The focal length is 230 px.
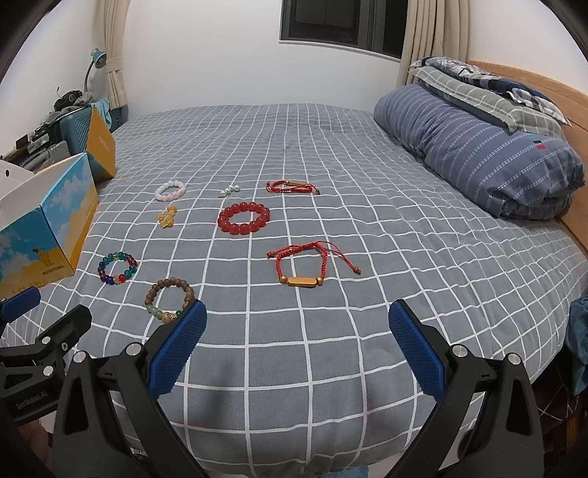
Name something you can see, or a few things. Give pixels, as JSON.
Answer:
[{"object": "red cord bracelet", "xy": [301, 268]}]

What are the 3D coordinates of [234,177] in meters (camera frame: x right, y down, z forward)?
(-0.134, -0.129, 0.442)

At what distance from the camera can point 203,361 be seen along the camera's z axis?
0.503 feet

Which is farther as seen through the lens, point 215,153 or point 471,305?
point 215,153

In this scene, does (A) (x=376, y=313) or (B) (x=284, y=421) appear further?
(A) (x=376, y=313)

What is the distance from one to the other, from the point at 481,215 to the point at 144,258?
0.610m

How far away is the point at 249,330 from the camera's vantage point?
18.3cm

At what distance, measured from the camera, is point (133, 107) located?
946mm

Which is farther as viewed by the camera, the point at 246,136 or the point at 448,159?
the point at 246,136

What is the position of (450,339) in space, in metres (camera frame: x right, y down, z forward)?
(0.155, 0.102, 0.179)

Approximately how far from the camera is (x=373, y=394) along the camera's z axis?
0.145 metres

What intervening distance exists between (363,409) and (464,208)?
44.4 cm

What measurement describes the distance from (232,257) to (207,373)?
0.456ft

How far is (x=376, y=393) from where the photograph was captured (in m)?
0.145

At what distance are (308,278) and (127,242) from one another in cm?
26.2

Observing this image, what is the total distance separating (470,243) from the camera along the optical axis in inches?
12.15

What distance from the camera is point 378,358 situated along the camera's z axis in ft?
0.561

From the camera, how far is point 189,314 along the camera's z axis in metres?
0.091
